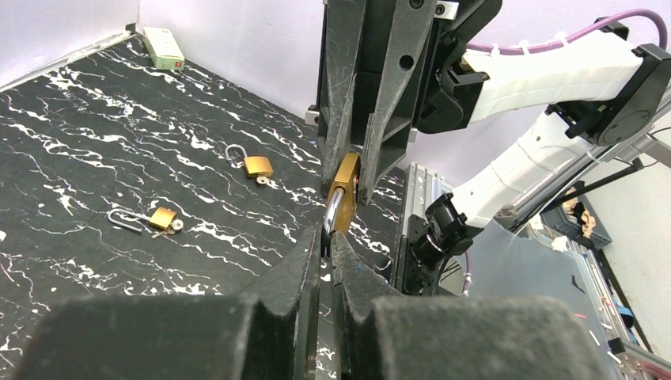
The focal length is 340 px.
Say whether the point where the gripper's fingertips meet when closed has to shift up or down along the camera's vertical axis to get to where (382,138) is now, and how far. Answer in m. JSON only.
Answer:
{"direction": "up", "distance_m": 0.048}

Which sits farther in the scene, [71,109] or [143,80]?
[143,80]

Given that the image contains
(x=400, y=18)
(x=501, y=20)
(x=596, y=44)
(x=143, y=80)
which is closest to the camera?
(x=400, y=18)

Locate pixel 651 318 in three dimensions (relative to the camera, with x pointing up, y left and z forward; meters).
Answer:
(-0.786, -2.022, 2.124)

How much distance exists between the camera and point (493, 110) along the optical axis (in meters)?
0.354

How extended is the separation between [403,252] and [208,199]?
36.3 centimetres

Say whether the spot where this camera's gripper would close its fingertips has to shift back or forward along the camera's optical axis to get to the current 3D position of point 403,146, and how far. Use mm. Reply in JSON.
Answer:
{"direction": "forward", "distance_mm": 78}

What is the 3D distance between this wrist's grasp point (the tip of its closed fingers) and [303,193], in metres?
0.504

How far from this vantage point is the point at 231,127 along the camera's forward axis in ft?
2.279

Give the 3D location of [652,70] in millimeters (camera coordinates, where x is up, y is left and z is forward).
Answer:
(127, -334, 350)

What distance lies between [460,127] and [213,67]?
2.165ft

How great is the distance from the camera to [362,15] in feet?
0.608

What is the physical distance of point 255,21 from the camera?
0.737 meters

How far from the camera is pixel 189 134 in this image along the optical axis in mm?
634

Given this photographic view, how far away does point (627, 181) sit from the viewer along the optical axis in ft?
8.483

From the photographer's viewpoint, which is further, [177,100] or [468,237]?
[177,100]

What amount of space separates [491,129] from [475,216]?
332 mm

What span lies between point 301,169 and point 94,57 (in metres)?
0.468

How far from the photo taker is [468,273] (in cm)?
67.8

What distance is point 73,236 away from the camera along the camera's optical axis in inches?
17.05

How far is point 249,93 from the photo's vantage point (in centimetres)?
80.1

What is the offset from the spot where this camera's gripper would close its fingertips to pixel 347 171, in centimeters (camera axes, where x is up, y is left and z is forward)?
(2.8, -1.1, 1.8)

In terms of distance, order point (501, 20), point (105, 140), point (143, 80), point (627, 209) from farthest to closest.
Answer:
1. point (627, 209)
2. point (143, 80)
3. point (501, 20)
4. point (105, 140)

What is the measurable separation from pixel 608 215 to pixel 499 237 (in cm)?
250.9

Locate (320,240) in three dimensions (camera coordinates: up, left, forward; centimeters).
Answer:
(-1.9, 0.3, 13.8)

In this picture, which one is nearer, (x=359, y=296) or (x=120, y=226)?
(x=359, y=296)

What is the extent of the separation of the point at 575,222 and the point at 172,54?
276.3 centimetres
